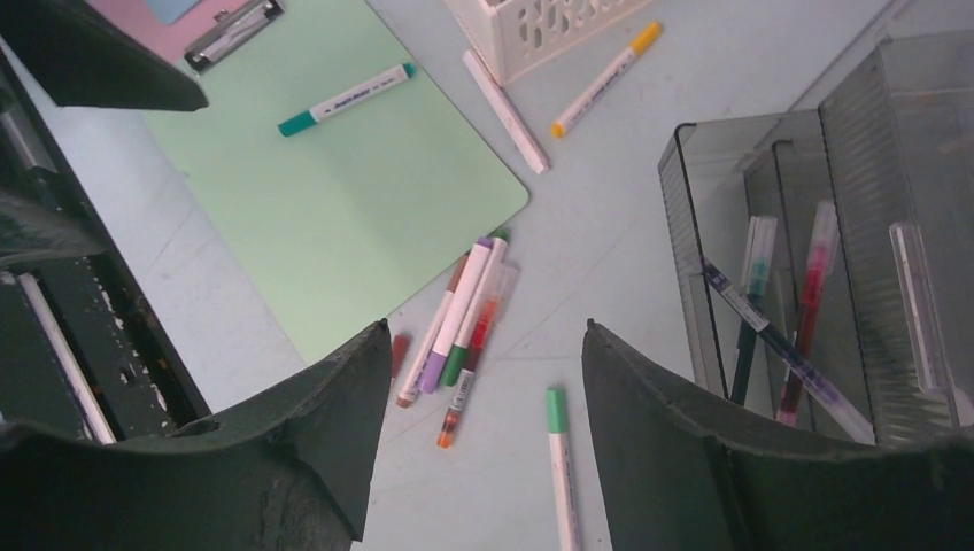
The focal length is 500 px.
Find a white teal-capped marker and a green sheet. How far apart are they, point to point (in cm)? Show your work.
White teal-capped marker: pixel (396, 75), depth ≈ 40.9 cm
Green sheet: pixel (349, 206), depth ≈ 40.4 cm
Offset in the image plane ≈ 11.6 cm
Depth offset = 40.9 − 40.4 = 0.5 cm
Distance = √(offset in the image plane² + depth offset²) = √(11.6² + 0.5²) = 11.6 cm
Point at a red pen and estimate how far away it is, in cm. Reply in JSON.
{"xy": [820, 264], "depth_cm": 29.2}
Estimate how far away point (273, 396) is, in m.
0.090
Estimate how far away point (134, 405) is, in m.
0.392
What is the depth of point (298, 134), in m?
0.419
